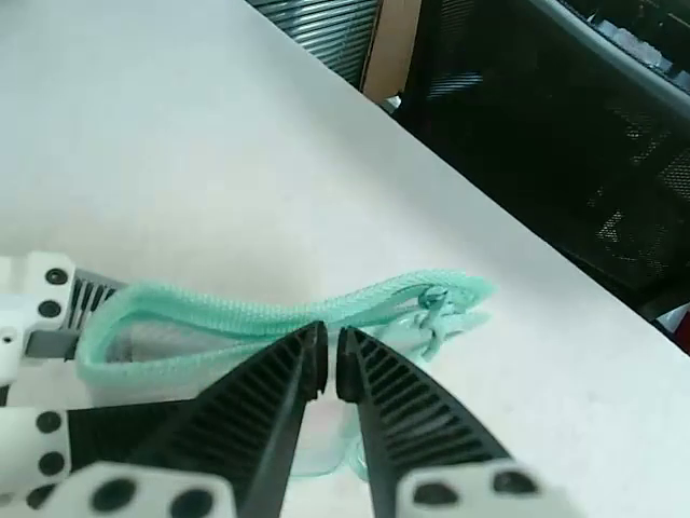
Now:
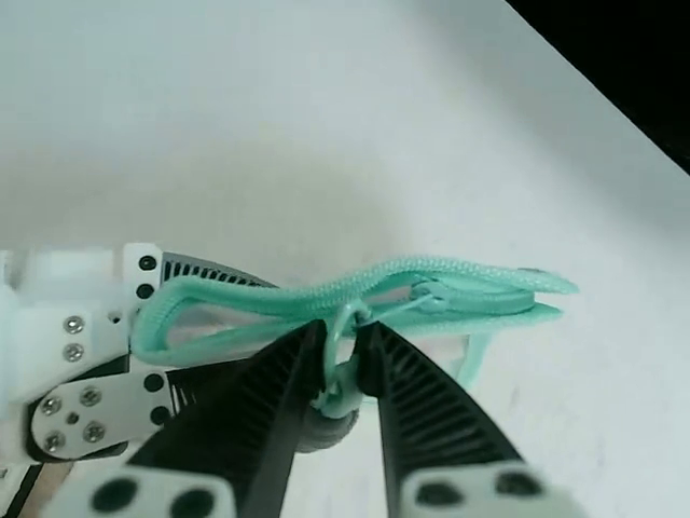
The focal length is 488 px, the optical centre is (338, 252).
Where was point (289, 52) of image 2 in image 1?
[136, 175]
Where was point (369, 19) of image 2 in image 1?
[212, 145]
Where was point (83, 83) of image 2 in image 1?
out of view
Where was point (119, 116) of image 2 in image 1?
out of view
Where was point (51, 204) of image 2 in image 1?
out of view
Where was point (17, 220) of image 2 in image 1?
out of view
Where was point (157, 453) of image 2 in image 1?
on the gripper
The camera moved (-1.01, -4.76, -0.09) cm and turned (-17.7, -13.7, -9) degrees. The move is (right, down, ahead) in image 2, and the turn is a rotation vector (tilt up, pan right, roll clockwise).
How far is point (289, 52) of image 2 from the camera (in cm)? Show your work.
Same point in image 1: (136, 175)
Lens distortion: small
Corrected for the turn = (136, 175) rotated by (17.7, 13.7, 9) degrees = (276, -6)
Shift in y = -6 - 52 = -58 px
Pixels from centre = -6 - 252 = -258 px
Depth = (focal length · move down - pixels from centre · move ahead) / shift = (488 · (-4.76) - (-258) · (-0.09)) / (-58) = (-2322.88 - 23.22) / (-58) = -2346.1 / (-58) = 40.4 cm
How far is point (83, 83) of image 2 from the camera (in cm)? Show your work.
Same point in image 1: out of view, so can't triangulate
Estimated depth ≈ 35.6 cm
